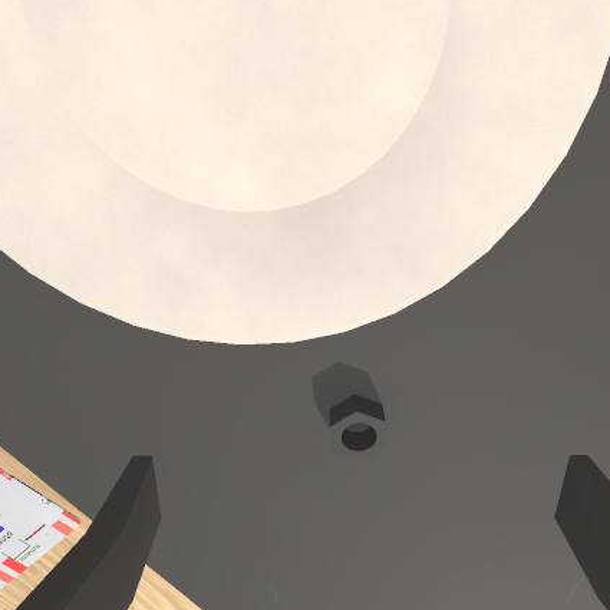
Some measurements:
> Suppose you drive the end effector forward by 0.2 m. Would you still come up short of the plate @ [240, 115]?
no
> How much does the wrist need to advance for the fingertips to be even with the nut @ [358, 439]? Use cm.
12.0
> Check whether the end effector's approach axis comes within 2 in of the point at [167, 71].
no
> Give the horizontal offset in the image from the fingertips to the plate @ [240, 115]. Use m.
left: 0.036
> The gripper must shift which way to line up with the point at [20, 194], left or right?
left
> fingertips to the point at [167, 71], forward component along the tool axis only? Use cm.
11.8
